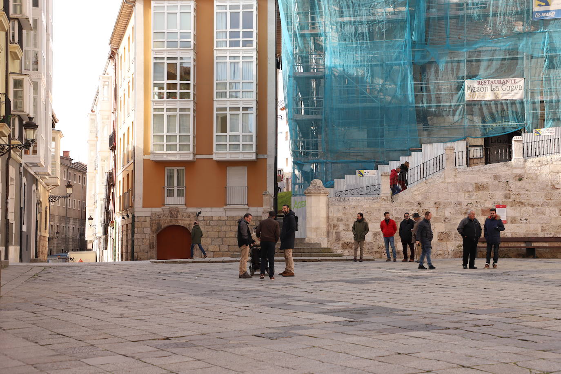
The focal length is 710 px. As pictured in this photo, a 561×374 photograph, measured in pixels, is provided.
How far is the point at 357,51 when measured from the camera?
1329 inches

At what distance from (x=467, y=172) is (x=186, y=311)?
19.7 meters

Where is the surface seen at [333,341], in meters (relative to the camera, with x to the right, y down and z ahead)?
(0.50, 1.46, 6.70)

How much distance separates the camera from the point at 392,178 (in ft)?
94.1

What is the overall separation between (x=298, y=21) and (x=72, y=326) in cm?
2951

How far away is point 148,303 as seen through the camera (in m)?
10.3

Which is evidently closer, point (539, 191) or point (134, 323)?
point (134, 323)

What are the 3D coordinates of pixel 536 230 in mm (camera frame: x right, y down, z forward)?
(9551, 1606, 26375)

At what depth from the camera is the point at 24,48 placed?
3077 cm

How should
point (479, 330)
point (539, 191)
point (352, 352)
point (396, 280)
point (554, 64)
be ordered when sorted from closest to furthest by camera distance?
point (352, 352) → point (479, 330) → point (396, 280) → point (539, 191) → point (554, 64)

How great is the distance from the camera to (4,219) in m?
25.4

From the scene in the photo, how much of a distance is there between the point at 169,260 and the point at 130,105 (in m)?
17.7

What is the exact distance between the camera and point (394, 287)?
12.8 meters

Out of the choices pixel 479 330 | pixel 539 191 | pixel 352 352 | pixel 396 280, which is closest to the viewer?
pixel 352 352

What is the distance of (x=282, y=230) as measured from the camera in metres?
16.0

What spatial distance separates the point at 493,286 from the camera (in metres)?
13.0

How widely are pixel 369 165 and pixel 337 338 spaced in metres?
27.1

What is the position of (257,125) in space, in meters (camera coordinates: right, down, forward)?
(-1.21, -3.25, 37.12)

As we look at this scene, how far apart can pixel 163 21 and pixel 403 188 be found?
16.0m

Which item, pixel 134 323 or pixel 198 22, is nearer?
pixel 134 323

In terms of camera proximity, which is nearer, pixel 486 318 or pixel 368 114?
pixel 486 318

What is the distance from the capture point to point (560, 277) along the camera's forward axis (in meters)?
15.2

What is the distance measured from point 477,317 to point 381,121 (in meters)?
25.4
